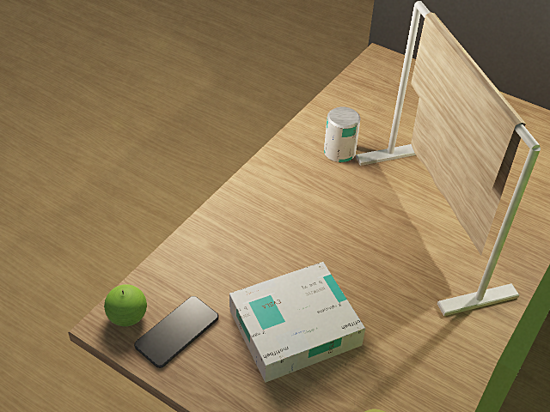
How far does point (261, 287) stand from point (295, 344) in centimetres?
13.6

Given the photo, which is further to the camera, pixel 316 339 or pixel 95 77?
pixel 95 77

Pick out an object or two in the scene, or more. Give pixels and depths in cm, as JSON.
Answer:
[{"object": "phone", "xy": [176, 331], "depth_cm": 134.3}]

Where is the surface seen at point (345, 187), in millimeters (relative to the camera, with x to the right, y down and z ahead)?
(156, -41, 1628)

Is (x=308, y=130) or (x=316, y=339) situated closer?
(x=316, y=339)

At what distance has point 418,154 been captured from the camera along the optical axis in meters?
1.582

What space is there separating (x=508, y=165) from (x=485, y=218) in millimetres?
146

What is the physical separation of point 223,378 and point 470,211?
56.4 centimetres

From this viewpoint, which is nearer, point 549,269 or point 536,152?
point 549,269

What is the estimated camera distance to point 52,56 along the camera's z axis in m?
3.022

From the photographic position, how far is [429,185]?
1.639m

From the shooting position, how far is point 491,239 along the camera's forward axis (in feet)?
5.030

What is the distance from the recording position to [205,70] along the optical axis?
117.31 inches

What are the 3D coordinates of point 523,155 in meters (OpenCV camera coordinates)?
(0.584, -0.118, 1.718)

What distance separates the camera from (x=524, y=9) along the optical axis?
1717mm

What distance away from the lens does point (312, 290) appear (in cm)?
135.7

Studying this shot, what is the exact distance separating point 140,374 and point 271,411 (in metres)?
0.241

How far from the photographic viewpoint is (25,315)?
212.9 centimetres
